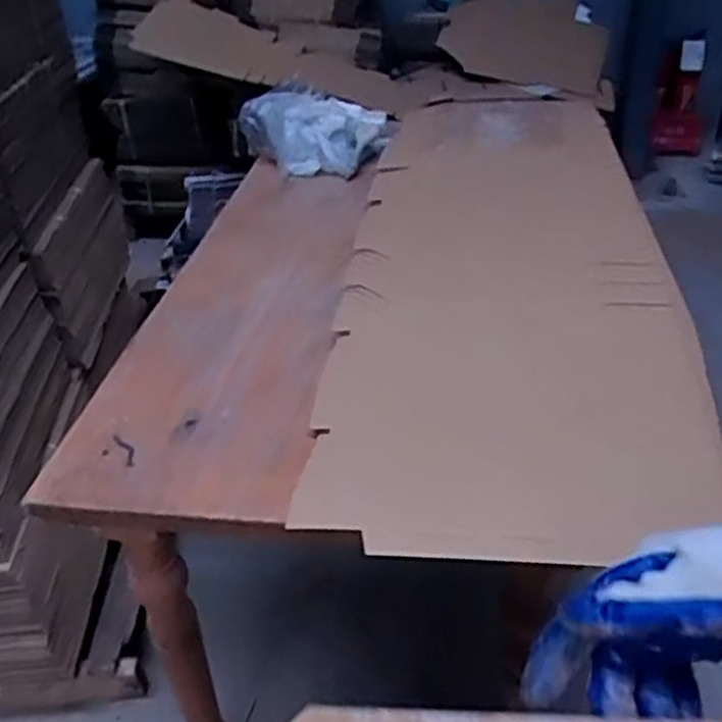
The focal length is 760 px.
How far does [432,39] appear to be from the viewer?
253.6 centimetres

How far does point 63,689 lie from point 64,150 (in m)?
1.036

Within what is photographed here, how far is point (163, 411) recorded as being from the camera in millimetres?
874

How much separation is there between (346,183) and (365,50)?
1.222 metres

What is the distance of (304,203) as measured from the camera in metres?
1.319

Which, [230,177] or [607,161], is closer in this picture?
[607,161]

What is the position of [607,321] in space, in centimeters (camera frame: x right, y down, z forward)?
(31.1, -5.0, 95.9)

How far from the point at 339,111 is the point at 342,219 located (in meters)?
0.311

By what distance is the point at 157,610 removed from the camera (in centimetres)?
98.5

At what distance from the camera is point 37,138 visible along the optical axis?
142.4 cm

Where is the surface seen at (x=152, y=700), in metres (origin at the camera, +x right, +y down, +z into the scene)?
(-0.378, 0.614, 1.377)

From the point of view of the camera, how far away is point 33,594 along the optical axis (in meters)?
1.198

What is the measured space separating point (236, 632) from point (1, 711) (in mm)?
445

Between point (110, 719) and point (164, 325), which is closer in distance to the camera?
point (164, 325)

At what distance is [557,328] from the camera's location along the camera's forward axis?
38.85 inches

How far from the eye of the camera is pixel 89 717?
138.0cm

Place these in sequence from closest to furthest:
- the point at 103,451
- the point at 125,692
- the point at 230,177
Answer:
the point at 103,451 < the point at 125,692 < the point at 230,177

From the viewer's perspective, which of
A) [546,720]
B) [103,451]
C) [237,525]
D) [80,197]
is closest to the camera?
[546,720]

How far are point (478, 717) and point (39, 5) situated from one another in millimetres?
1491

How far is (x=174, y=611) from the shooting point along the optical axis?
1.003 meters

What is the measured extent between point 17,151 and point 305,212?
0.523 m

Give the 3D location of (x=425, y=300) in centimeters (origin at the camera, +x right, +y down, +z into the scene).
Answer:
(8.5, -8.0, 100.2)

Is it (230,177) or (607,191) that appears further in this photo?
(230,177)
